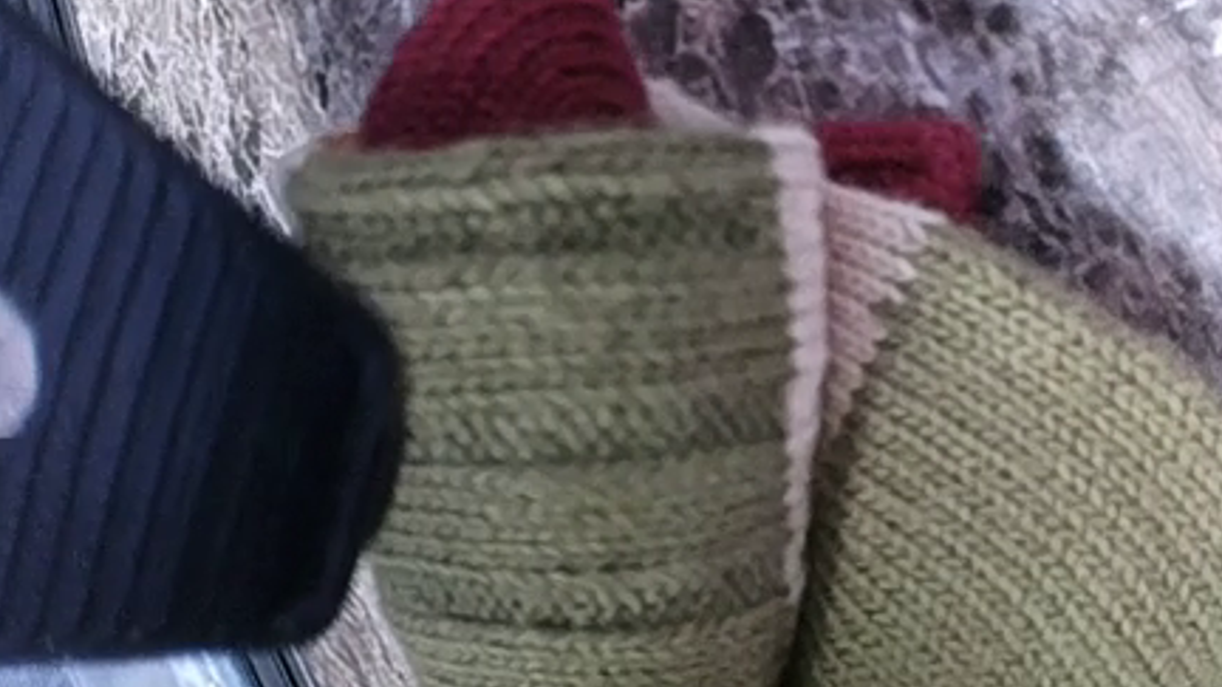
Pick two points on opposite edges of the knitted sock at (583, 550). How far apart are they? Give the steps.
Physical size ≈ 3.0 cm
Edges: (377, 568), (803, 531)
Size in the image = √((803 − 377)² + (568 − 531)²) = 428 px
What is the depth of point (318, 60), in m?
0.126
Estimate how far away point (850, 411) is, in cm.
6.5
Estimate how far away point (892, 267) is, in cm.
6.3
